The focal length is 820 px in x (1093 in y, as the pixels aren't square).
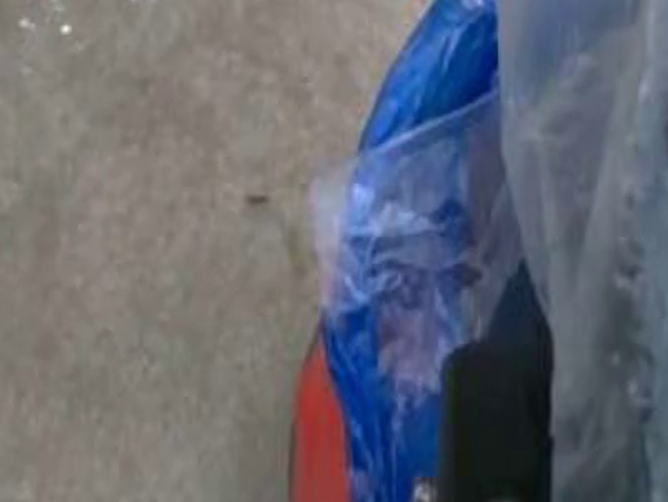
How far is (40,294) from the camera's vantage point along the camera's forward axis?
0.36 meters

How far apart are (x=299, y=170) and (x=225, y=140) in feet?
0.12

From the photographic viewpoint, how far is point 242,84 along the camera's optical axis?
0.41 m

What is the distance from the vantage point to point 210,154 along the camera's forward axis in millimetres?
399

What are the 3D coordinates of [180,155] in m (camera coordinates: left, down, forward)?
(0.068, -0.032, 0.394)

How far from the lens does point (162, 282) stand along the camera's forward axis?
0.38 meters

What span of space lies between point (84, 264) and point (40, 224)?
21 millimetres

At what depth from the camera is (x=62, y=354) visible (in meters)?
0.36

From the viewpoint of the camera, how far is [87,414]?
35.4 centimetres

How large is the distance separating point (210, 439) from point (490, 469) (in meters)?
0.28

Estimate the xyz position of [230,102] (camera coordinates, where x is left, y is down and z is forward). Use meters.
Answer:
(0.047, -0.053, 0.409)

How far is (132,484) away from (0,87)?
13.7cm

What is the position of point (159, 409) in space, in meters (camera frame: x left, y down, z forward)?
(0.073, 0.052, 0.364)

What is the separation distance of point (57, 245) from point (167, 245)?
0.145 feet

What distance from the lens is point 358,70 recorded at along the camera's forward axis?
44.3 cm

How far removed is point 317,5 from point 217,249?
0.386 ft

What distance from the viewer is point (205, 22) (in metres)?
0.41

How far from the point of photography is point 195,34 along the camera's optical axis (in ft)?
1.35
